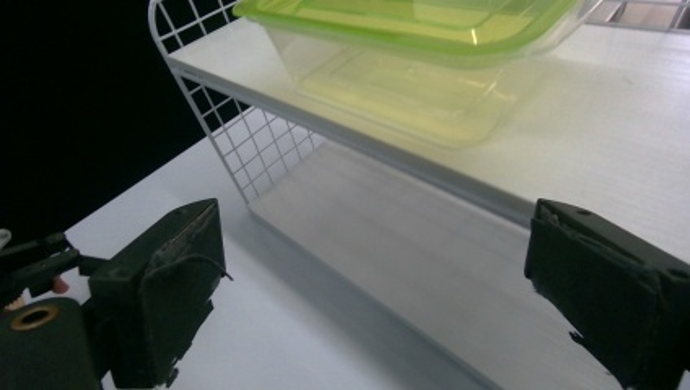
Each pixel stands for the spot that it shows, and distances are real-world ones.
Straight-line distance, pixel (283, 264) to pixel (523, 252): 232 millimeters.
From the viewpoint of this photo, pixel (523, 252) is 315 millimeters away.
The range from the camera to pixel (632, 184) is 125 millimeters.
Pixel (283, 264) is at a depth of 373 millimeters.
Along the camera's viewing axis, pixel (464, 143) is 152 millimeters out.
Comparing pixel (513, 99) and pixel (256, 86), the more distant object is pixel (256, 86).
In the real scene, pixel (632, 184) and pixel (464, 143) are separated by 60 millimeters, point to point.
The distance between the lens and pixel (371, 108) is 181 millimeters.
